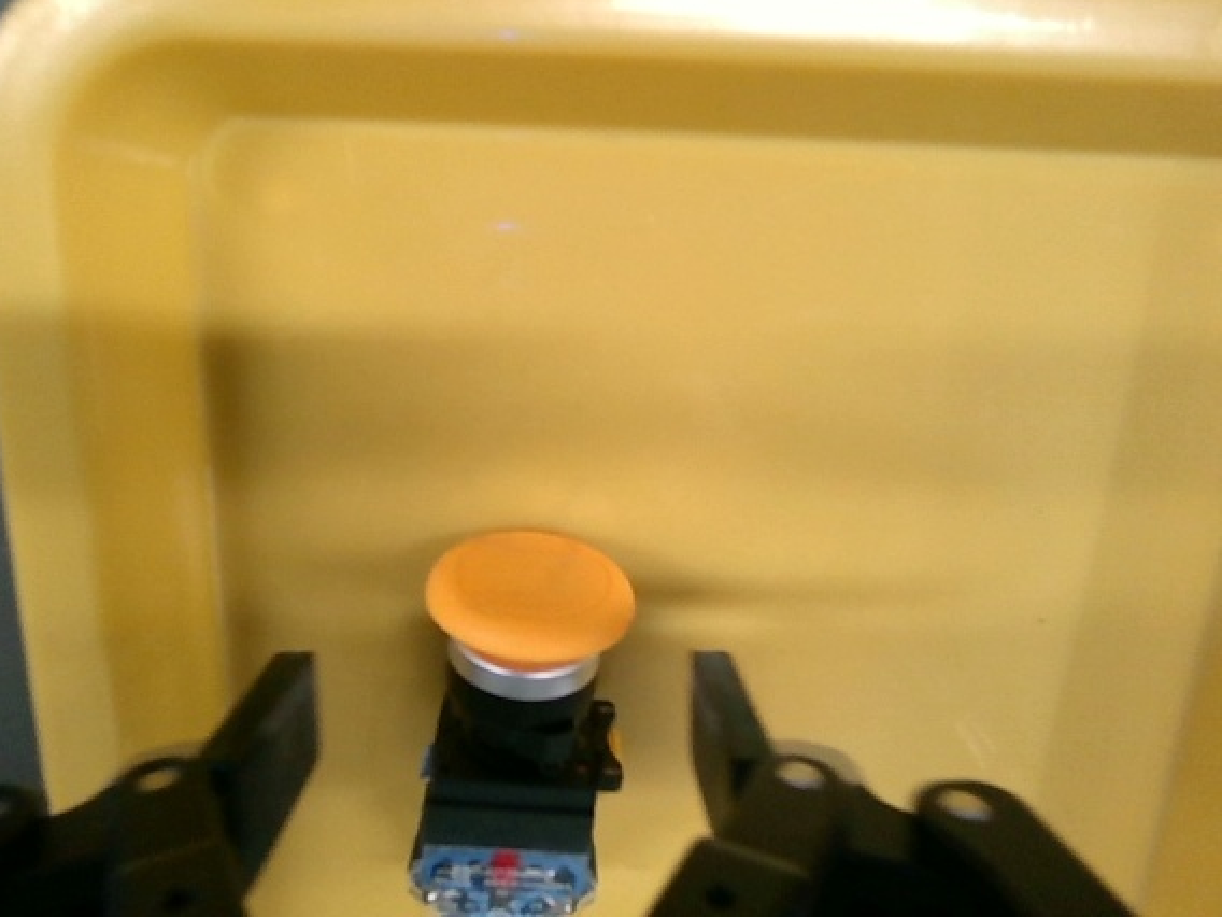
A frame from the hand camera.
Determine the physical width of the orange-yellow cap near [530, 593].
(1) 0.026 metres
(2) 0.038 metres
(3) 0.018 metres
2

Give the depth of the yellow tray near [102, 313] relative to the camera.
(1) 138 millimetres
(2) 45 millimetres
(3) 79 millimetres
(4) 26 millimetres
1

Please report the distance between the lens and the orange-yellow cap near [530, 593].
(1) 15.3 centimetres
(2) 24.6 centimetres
1

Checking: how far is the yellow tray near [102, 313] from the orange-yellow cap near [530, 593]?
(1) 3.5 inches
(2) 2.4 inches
1

